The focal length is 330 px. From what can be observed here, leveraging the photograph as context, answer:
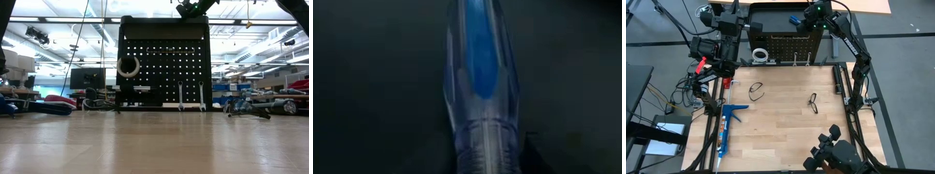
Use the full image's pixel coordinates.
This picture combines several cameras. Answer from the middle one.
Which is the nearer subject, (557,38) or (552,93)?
(552,93)

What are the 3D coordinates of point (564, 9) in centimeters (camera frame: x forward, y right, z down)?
(16.8, 4.8, -3.9)

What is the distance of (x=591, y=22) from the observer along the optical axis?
16.2cm

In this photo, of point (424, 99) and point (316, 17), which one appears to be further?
point (316, 17)

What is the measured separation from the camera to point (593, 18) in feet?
0.539

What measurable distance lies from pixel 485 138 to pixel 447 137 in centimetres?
1.5

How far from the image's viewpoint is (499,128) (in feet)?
0.303

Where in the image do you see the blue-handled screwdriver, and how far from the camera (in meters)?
(480, 97), 0.097 meters

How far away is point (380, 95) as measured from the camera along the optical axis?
0.431 feet

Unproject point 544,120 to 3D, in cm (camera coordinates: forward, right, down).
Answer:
(12.6, 2.9, 1.2)

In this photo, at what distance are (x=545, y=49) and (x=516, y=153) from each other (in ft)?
0.237

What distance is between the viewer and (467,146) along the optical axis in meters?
0.090

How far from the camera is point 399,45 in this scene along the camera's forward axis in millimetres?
150

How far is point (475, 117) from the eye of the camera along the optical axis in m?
0.094

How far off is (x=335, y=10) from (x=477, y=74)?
0.101 meters

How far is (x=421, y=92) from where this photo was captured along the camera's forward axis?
133 mm

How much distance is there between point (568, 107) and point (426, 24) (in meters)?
0.076
